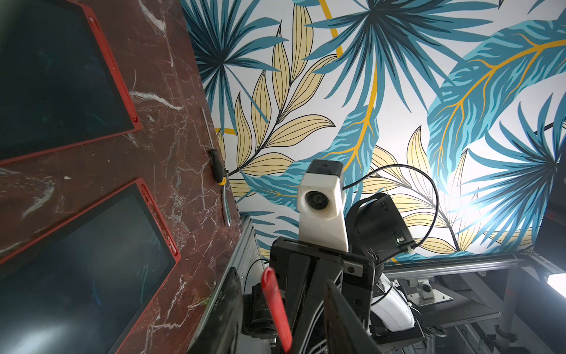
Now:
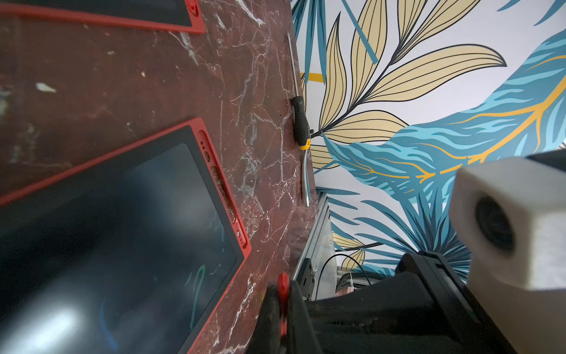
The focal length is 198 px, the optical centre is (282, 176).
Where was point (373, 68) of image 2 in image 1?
[267, 126]
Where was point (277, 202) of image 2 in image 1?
[201, 225]
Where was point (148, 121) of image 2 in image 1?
[112, 184]
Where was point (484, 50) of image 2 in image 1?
[323, 118]
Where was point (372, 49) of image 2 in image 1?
[263, 114]
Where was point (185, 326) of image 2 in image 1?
[137, 301]
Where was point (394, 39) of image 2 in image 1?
[276, 109]
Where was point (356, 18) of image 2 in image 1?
[251, 95]
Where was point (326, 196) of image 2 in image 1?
[250, 218]
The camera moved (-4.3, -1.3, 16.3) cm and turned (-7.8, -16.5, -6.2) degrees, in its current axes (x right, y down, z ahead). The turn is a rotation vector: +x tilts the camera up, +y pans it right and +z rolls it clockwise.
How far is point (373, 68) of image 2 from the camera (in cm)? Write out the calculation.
In image 1: (267, 126)
Lens distortion: small, but non-square pixels can throw off triangulation
Depth ≈ 40.5 cm
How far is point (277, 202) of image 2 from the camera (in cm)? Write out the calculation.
In image 1: (201, 225)
Lens distortion: small
With the camera's turn undone = (201, 225) rotated by (7.8, 16.5, 6.2) degrees = (260, 189)
Parallax in x = 260 - 277 = -17 px
Pixels from centre = 260 - 282 = -22 px
Depth = (focal length × move right - pixels from centre × move ahead) / parallax = (198 × (-4.3) - (-22) × 16.3) / (-17) = (-851.4 - (-358.6)) / (-17) = -492.8 / (-17) = 29.0 cm
